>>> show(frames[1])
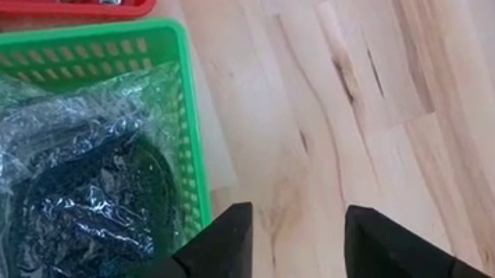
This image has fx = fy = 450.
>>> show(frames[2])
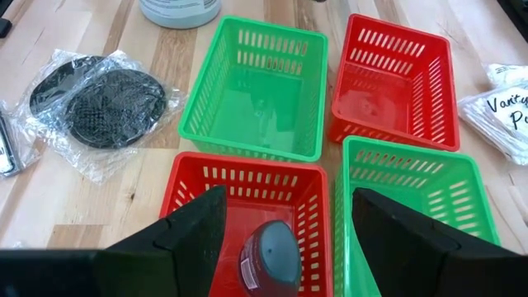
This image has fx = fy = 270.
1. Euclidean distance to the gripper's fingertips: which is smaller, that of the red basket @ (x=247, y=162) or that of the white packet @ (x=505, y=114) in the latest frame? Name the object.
The red basket
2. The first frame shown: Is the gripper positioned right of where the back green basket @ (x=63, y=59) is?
Yes
